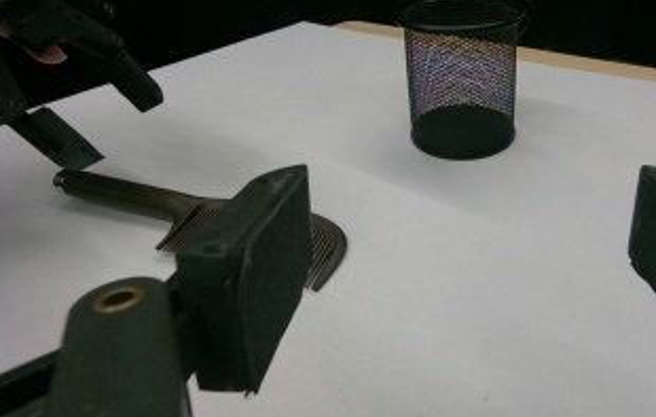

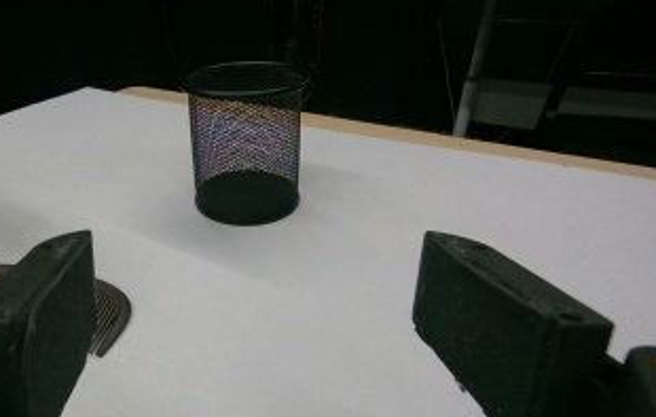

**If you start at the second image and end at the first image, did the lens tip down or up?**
down

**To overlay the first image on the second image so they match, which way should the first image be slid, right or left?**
left

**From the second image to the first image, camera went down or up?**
down

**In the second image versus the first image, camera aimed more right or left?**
right

